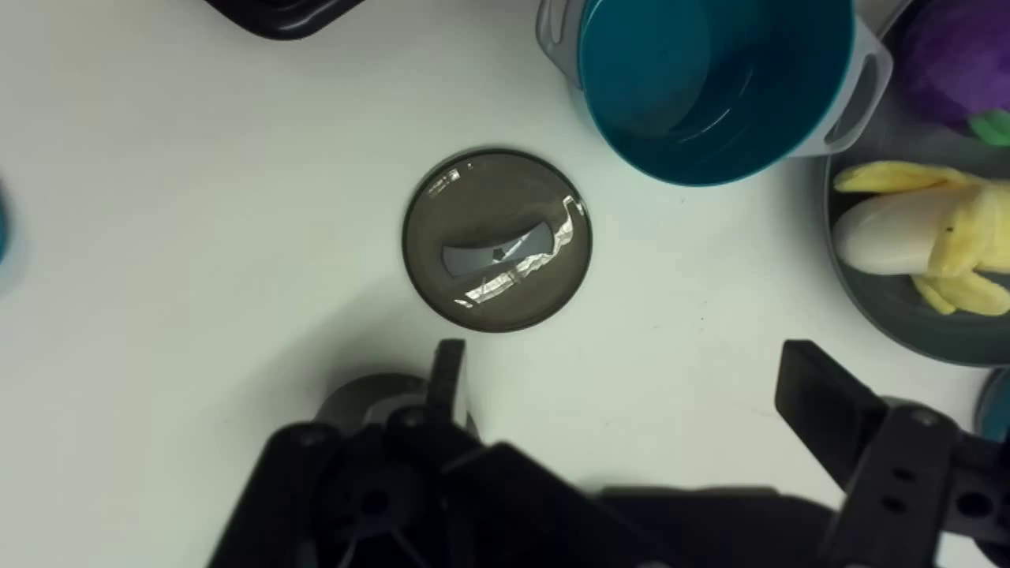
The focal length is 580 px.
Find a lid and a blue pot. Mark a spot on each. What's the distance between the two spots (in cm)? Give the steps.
Lid: pixel (496, 240), depth ~ 34.4 cm
Blue pot: pixel (713, 87), depth ~ 31.5 cm
Difference across the image ~ 14.4 cm
Depth difference = 34.4 - 31.5 = 2.9 cm
Total distance = sqrt(difference across the image**2 + depth difference**2) = sqrt(14.4**2 + 2.9**2) = 14.7 cm
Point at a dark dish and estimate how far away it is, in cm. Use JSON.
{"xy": [884, 304], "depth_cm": 35.1}
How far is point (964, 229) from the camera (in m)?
0.279
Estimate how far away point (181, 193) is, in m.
0.331
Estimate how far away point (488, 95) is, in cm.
31.7
